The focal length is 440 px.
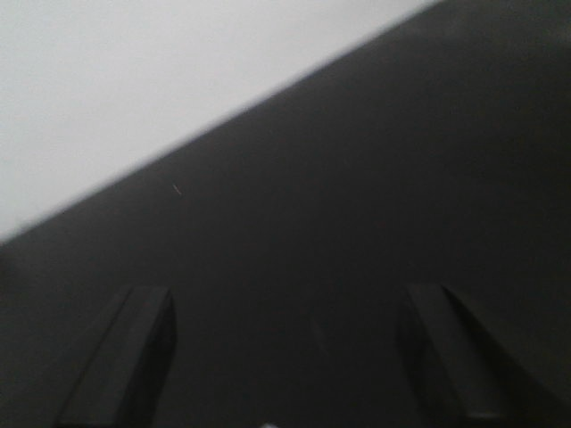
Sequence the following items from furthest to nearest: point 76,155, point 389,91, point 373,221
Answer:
point 76,155 > point 389,91 > point 373,221

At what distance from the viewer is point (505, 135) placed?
43.5cm

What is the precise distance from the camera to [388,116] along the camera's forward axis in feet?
1.73

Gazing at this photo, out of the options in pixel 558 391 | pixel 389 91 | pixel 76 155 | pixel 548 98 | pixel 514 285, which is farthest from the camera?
pixel 76 155

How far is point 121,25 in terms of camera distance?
58.1cm

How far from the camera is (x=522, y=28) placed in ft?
1.91

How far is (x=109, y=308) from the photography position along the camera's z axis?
104mm

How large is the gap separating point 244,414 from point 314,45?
0.58m

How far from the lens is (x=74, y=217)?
23.20 inches

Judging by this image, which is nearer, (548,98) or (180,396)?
(180,396)

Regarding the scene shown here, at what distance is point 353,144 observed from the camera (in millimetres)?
509

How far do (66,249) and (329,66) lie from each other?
443 millimetres

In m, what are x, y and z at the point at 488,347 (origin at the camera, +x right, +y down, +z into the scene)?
(0.040, 0.028, 0.086)

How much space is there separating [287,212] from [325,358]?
171 mm

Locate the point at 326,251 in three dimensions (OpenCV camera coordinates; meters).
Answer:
(0.038, 0.047, 0.405)

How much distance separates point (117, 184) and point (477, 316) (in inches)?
23.22

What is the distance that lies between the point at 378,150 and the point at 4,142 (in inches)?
18.95

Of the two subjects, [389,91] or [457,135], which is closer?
[457,135]

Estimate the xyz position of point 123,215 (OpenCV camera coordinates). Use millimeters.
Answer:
(-203, 18, 557)

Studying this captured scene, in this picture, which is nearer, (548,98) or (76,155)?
(548,98)

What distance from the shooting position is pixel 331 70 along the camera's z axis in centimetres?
65.3

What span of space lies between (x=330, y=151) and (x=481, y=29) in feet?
0.96

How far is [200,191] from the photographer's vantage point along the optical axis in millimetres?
542
